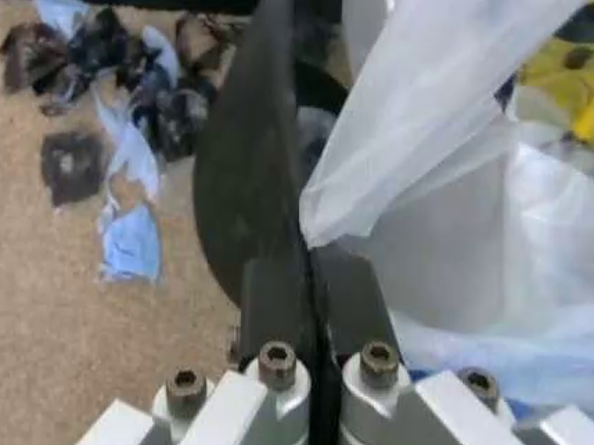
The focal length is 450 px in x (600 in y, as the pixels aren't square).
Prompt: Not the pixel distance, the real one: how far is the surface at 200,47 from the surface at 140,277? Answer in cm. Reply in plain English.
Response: Around 21.9 centimetres, point to point.

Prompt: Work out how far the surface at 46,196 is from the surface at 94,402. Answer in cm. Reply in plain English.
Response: About 15.8 centimetres, straight-line.

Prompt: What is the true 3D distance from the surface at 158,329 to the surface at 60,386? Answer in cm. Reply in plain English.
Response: About 9.4 centimetres, straight-line.

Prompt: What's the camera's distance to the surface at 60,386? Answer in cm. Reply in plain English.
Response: It's 38.0 centimetres away.

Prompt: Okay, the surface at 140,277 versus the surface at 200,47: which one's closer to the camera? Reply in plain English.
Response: Should be the surface at 140,277.

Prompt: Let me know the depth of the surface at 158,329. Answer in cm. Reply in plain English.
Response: 42.5 centimetres from the camera.

